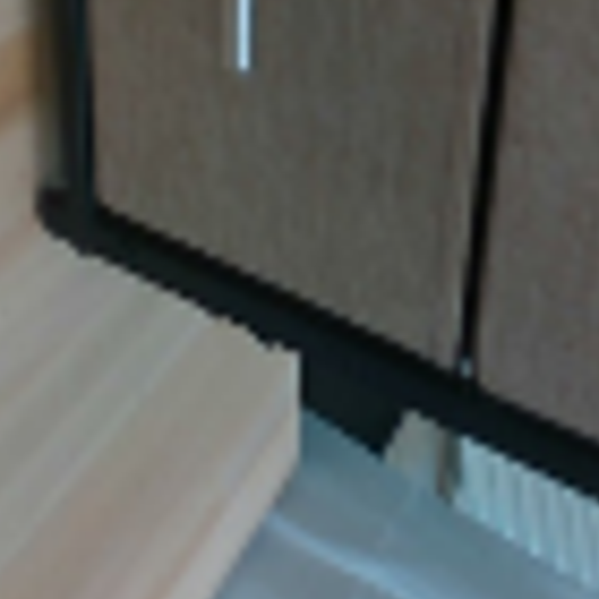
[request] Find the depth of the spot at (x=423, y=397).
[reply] The camera is 47.1 cm from the spot at (x=423, y=397).
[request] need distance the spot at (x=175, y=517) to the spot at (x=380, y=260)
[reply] My estimate is 38.9 cm.
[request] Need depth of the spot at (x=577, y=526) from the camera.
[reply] Depth: 97.4 cm.
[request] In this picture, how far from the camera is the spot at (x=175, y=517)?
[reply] Somewhere near 80.3 cm.
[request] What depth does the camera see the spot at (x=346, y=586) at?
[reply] Estimated at 93.9 cm.
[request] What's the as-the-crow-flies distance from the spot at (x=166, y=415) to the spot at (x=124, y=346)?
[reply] Around 8.3 cm, point to point.
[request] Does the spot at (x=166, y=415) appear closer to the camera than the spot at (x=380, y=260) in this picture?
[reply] No.
